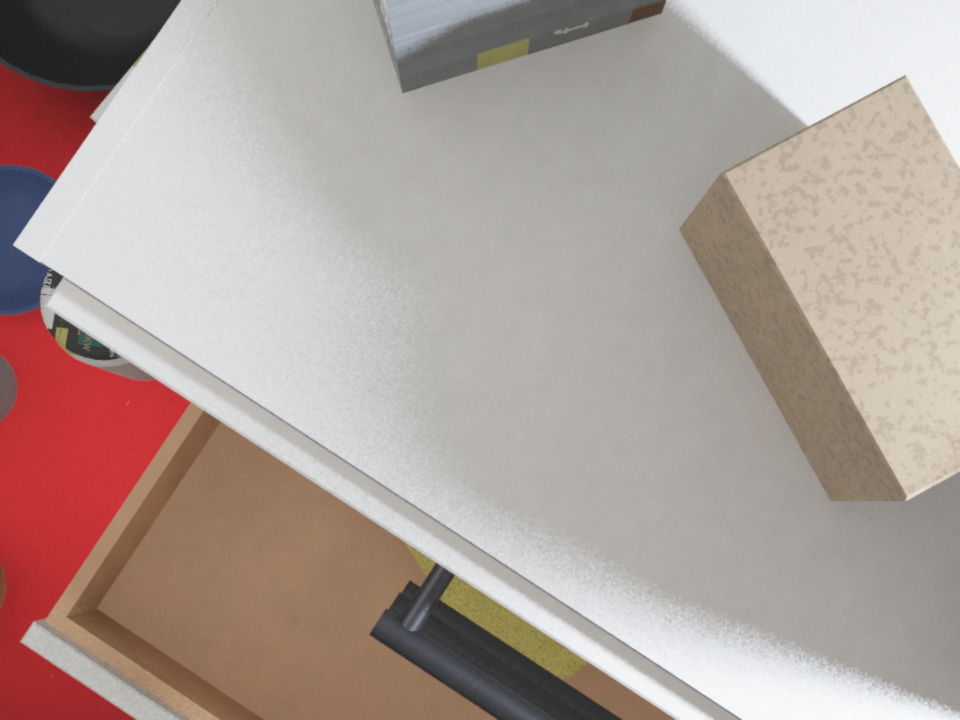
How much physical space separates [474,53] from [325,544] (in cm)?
41.3

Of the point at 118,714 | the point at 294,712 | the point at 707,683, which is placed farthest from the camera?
the point at 118,714

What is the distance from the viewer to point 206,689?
0.779 meters

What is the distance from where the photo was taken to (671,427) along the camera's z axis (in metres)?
0.459

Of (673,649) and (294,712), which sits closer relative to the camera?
(673,649)

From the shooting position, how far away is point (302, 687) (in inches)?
31.33

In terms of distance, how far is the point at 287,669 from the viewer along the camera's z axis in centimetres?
79.7

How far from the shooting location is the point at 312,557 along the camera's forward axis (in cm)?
80.3

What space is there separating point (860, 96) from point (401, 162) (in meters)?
0.151

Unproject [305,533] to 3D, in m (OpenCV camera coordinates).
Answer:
(-0.097, 0.097, 0.804)

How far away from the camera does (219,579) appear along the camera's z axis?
2.630 ft

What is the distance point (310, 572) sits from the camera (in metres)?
0.802

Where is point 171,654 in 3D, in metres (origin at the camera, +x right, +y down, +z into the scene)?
(-0.171, 0.163, 0.797)

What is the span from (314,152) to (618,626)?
0.592 ft

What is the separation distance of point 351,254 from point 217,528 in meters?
0.378

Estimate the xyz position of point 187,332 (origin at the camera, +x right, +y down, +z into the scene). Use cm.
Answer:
(-9.4, -0.9, 46.2)

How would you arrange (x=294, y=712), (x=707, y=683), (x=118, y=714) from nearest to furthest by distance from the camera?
(x=707, y=683)
(x=294, y=712)
(x=118, y=714)

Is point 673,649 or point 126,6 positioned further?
point 126,6

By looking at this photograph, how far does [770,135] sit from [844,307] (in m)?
0.106

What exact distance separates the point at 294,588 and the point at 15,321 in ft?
0.890

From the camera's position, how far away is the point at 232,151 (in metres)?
0.468

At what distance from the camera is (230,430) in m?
0.810

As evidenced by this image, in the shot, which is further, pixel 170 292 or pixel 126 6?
pixel 126 6
